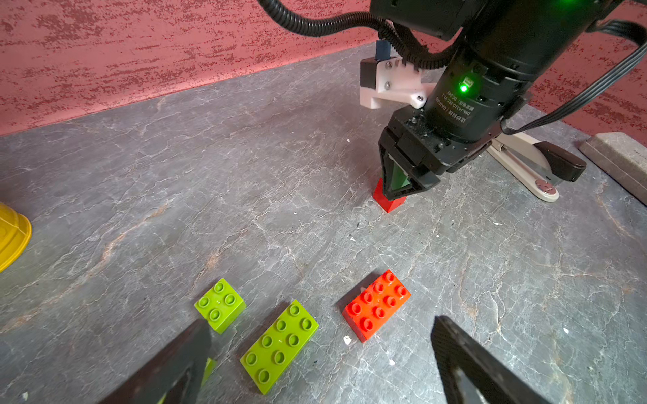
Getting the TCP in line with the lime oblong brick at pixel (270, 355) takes 0.04 m to the left and 0.11 m down.
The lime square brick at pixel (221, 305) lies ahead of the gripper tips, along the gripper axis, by 0.08 m.
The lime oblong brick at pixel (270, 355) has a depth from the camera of 0.19 m.
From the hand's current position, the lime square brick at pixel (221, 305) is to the left.
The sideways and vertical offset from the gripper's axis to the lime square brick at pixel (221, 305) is 0.09 m to the left and 0.09 m down.
